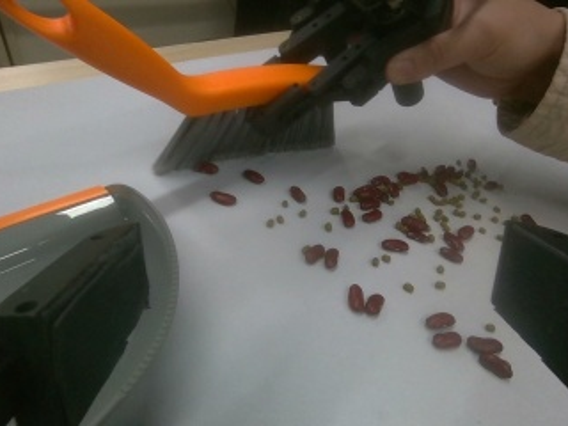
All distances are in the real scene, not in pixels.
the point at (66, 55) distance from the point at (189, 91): 140.4 centimetres.
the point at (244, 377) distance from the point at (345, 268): 8.6 centimetres.
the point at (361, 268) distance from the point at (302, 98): 10.8 centimetres.
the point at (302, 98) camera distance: 23.5 centimetres.
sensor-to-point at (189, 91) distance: 20.9 centimetres.
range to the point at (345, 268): 22.1 centimetres.
